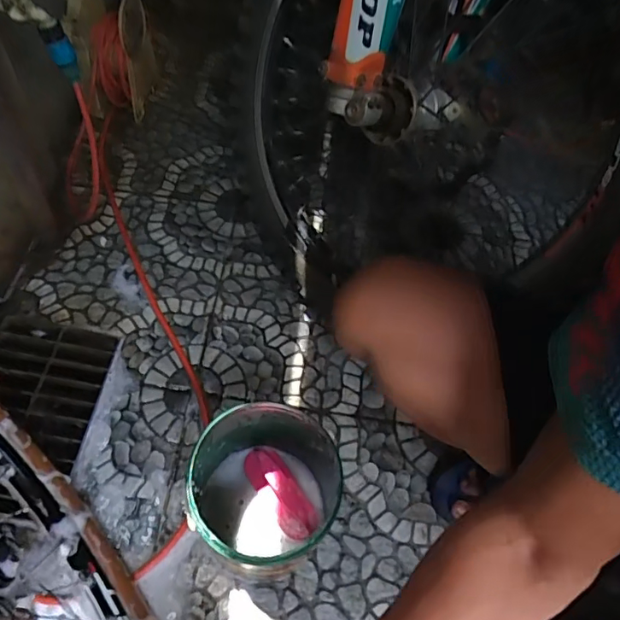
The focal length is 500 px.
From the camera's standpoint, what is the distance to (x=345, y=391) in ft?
2.664

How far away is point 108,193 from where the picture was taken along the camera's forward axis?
3.228 feet

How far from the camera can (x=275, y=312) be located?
87.3 cm

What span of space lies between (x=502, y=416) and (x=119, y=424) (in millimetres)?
544

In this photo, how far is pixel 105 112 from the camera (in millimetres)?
1061

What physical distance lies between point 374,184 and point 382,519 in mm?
645

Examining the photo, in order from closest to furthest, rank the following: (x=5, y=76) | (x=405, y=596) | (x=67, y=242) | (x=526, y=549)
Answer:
(x=526, y=549), (x=405, y=596), (x=5, y=76), (x=67, y=242)

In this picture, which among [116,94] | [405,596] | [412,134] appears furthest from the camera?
[116,94]

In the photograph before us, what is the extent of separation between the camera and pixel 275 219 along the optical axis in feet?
2.866

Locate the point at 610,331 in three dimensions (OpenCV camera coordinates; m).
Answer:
(0.150, 0.010, 0.266)

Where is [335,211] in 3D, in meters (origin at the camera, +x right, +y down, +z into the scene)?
(0.049, -0.199, 1.003)

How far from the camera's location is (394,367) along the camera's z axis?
491 mm

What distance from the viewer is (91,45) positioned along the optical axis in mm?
965

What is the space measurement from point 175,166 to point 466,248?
0.620m

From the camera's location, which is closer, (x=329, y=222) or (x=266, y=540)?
(x=266, y=540)

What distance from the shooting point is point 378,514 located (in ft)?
2.344

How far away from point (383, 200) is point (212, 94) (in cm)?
50.5

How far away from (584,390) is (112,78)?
3.472 feet

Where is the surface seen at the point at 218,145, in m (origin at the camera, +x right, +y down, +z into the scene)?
(-0.207, -0.369, 1.089)

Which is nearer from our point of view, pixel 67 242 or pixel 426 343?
pixel 426 343

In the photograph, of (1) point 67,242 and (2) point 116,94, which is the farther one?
(2) point 116,94

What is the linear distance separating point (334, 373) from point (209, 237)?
0.360 metres

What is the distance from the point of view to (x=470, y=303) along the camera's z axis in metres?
0.444
